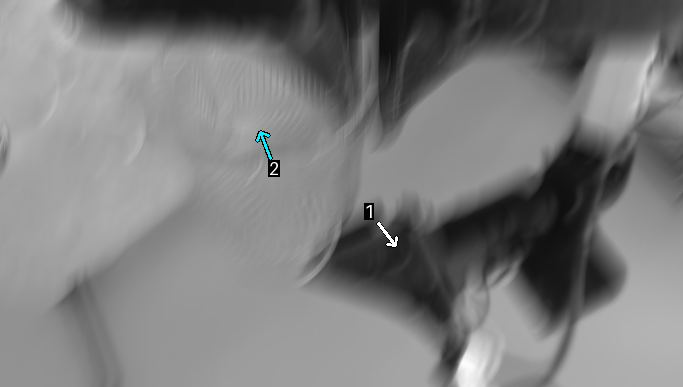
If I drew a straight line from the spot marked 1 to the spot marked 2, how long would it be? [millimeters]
around 166 mm
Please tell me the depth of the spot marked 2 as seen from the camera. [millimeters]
around 174 mm
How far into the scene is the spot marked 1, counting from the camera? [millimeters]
around 307 mm
